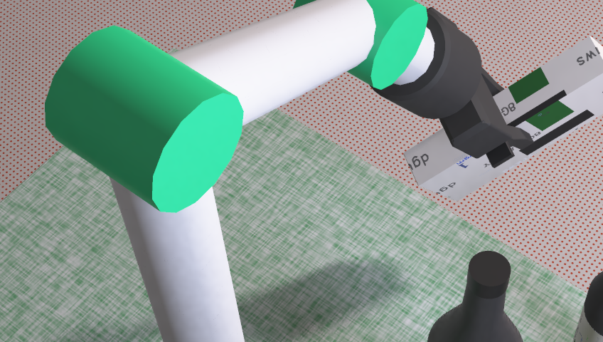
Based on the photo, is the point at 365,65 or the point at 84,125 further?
the point at 365,65

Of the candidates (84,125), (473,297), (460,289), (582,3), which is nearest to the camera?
(84,125)

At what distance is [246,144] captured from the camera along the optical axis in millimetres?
1345

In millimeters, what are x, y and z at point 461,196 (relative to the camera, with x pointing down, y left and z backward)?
(24, -149, -1165)

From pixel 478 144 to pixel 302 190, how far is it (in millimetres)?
367

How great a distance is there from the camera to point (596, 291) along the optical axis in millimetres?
1051

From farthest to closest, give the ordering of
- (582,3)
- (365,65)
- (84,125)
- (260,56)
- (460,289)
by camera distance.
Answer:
(582,3), (460,289), (365,65), (260,56), (84,125)

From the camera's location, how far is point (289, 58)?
0.70 meters

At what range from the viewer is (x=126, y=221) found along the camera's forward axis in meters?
0.65

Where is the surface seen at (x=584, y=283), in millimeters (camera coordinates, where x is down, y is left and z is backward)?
(191, -480, -2122)

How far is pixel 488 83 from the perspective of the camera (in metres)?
1.07

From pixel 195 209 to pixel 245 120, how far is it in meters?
0.06

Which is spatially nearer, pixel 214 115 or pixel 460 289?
pixel 214 115

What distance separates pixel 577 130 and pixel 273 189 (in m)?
1.15

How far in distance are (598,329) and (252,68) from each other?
1.730ft

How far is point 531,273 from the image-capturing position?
1.24 metres

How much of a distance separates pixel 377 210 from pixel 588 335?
28.6 centimetres

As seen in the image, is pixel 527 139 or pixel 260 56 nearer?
pixel 260 56

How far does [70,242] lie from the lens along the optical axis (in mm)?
1274

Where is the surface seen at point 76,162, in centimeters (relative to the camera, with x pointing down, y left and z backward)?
(-0.9, 24.1, -133.6)

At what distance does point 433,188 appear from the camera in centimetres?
112.1

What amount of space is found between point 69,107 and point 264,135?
77.1 cm

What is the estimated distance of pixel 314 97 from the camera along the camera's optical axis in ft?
7.83
